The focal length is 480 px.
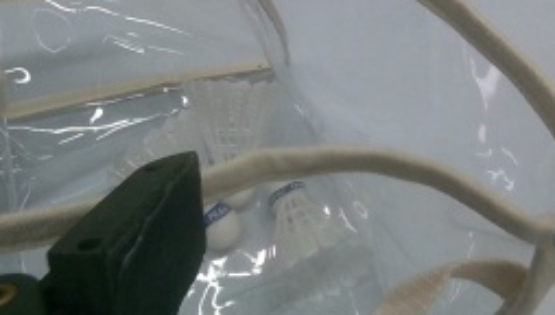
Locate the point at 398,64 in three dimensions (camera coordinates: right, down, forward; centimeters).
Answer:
(10.6, -8.1, 40.2)

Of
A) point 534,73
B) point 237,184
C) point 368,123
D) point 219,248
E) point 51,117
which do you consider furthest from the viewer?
point 368,123

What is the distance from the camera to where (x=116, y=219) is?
2.92 inches

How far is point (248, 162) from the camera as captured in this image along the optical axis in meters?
0.103

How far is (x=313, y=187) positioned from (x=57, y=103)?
0.173 m

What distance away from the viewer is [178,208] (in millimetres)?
87

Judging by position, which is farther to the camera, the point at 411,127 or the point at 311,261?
the point at 411,127

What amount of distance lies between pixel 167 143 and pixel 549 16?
16.68 inches

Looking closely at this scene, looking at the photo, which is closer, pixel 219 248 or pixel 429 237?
pixel 219 248

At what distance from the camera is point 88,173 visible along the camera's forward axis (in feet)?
1.021

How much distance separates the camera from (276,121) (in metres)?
0.351

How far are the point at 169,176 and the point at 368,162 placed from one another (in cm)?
4.4

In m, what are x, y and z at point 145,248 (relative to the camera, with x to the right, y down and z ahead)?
(-0.020, 0.014, 0.075)

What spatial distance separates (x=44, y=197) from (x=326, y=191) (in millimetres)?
174

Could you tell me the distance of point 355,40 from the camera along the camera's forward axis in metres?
0.404

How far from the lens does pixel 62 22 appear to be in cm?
35.3

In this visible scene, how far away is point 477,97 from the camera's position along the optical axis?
1.329ft

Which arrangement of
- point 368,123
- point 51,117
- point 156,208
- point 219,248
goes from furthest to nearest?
point 368,123, point 51,117, point 219,248, point 156,208

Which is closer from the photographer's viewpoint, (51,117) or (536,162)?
(51,117)

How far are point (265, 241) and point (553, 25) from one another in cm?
39.9

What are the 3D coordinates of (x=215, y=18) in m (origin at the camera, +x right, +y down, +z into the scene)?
(-0.048, -0.110, 0.383)

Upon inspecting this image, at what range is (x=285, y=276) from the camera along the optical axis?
0.973ft

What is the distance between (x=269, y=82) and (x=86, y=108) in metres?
0.127
